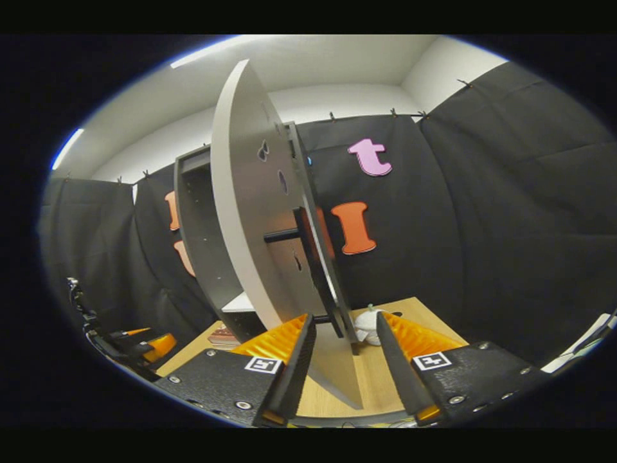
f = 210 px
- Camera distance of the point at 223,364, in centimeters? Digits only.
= 6.7
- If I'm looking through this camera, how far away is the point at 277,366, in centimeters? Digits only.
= 6.9
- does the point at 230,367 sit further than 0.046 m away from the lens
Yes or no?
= yes
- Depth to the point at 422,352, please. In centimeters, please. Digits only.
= 7.3
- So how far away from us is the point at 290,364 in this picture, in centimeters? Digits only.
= 7.7
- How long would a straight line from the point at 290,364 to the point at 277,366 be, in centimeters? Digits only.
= 1.1
